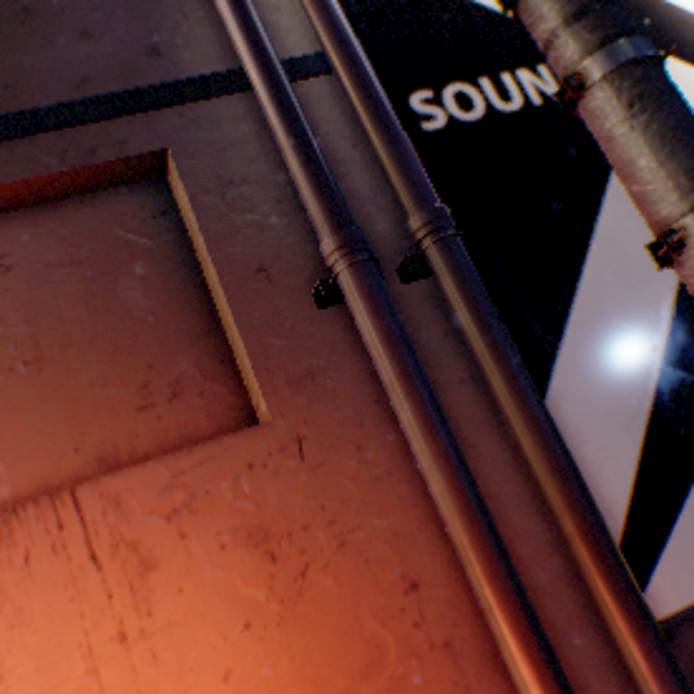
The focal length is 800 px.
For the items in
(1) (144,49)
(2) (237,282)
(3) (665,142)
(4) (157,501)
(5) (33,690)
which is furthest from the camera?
(1) (144,49)

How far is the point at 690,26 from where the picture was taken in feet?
17.4

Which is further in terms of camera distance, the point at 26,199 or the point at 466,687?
the point at 26,199

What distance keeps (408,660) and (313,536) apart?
0.66 m

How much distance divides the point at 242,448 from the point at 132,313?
1.02 metres

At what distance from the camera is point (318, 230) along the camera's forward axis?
4.01 m

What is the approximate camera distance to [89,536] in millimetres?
3530

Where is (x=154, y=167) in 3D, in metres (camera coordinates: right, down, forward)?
(-1.10, -1.03, 4.44)

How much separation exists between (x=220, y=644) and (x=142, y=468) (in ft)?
2.72

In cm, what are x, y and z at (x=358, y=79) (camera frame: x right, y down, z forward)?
(5, -149, 433)

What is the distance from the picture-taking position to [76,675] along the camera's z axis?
3.34 meters

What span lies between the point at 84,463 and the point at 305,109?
92.0 inches

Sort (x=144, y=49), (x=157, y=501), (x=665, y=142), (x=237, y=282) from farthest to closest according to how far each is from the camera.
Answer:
(x=144, y=49)
(x=237, y=282)
(x=157, y=501)
(x=665, y=142)

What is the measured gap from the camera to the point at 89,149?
4.21m

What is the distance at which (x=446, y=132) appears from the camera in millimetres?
4536

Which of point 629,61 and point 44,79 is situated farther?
point 44,79

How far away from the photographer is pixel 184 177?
4281 millimetres

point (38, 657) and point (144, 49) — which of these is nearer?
point (38, 657)

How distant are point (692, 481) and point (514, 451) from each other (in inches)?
33.4

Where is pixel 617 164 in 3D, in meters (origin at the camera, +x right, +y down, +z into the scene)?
(0.60, -0.42, 1.83)

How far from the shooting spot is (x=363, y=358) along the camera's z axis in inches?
162

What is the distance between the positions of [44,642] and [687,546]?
290cm

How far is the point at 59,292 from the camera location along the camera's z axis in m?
4.18
